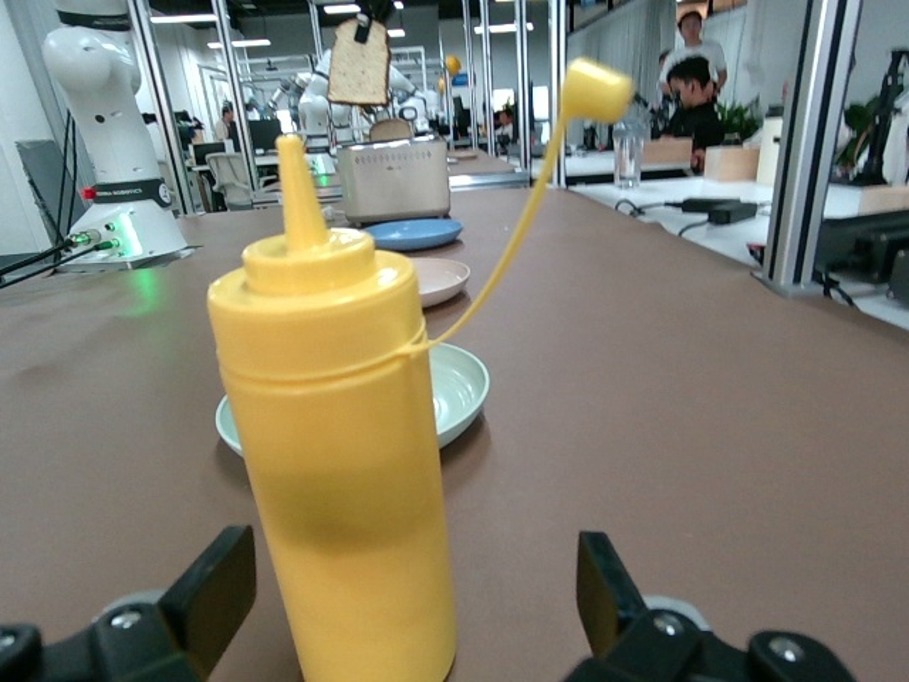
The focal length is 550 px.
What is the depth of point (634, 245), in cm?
90.1
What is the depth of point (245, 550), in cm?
14.3
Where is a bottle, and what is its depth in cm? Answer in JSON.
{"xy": [317, 323], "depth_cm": 13.9}
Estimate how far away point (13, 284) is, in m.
0.944
